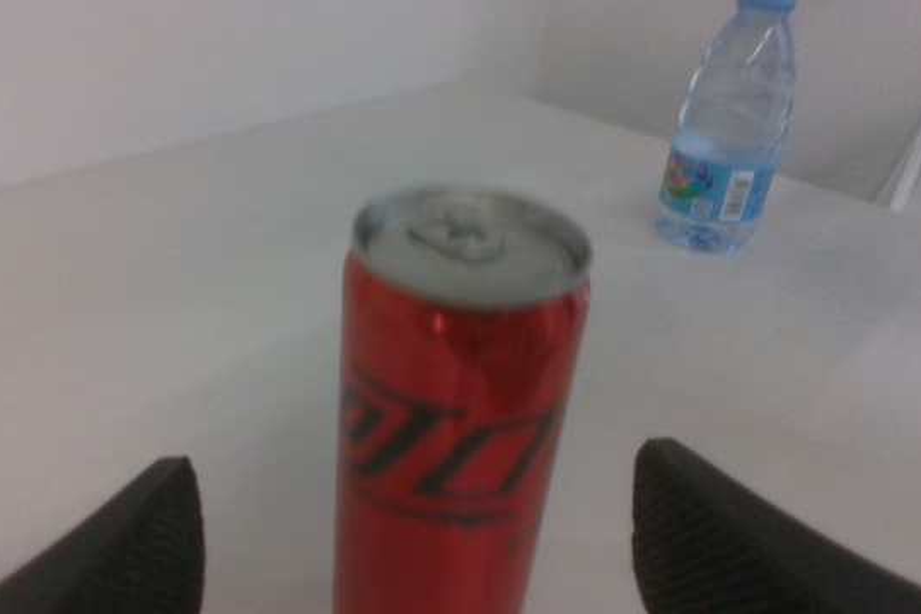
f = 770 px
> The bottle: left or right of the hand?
right
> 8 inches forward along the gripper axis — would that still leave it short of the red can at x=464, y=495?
nope
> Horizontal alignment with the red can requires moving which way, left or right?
right
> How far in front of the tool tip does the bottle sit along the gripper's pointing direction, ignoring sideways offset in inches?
13.9
